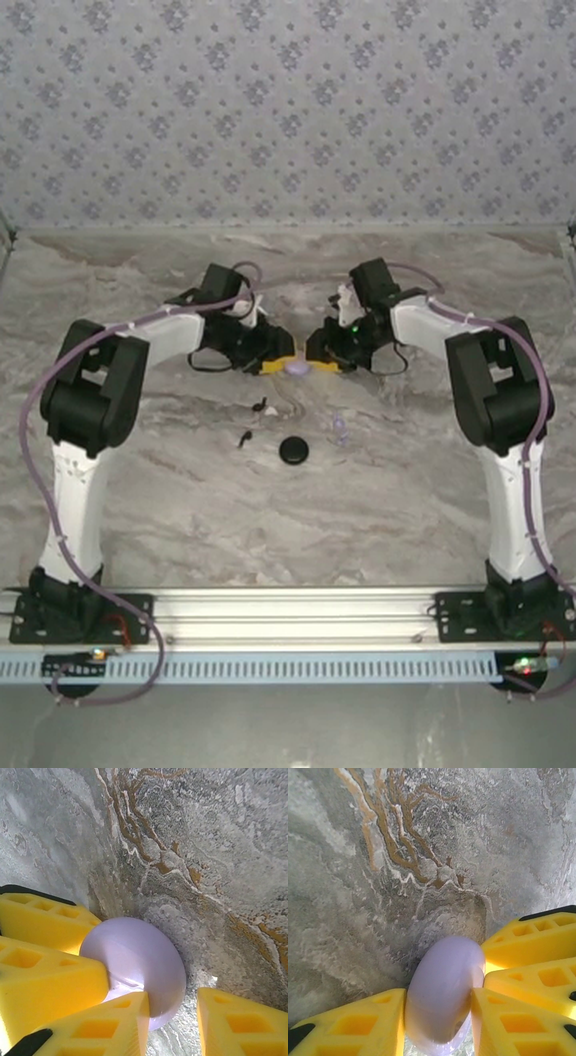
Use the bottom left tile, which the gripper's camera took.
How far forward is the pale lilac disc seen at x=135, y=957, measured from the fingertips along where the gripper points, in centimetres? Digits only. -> 0.8
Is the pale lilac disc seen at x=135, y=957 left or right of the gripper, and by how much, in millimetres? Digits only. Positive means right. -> -14
